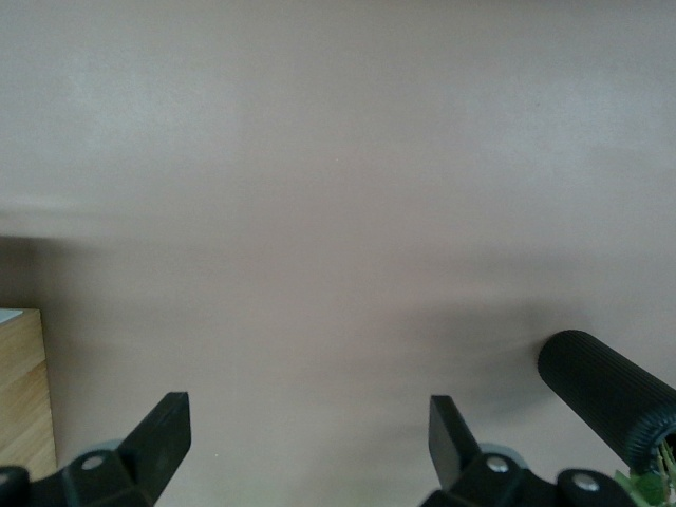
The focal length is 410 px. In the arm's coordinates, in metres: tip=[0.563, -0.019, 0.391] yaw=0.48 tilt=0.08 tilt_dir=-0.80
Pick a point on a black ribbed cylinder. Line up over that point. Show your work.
Black ribbed cylinder: pixel (625, 404)
Where the gripper would land: (323, 245)
Gap right in the picture ≈ 0.319 m
Gap up in the picture ≈ -0.151 m
Picture right, in the arm's axes = (cos(yaw), sin(yaw)) = (cos(0.48), sin(0.48)) = (0.887, 0.462)
Picture up, in the arm's axes = (-sin(yaw), cos(yaw)) = (-0.462, 0.887)
Move = gap right · picture right + gap up · picture up = 0.319 · (0.887, 0.462) + (-0.151) · (-0.462, 0.887) = (0.353, 0.013) m
Target = tip + move = (0.563, -0.019) + (0.353, 0.013) = (0.916, -0.006) m
Distance to move = √(0.353² + 0.013²) = 0.353 m
Lined up before moving (within 0.02 m)? 0.353 ≥ 0.02, so no
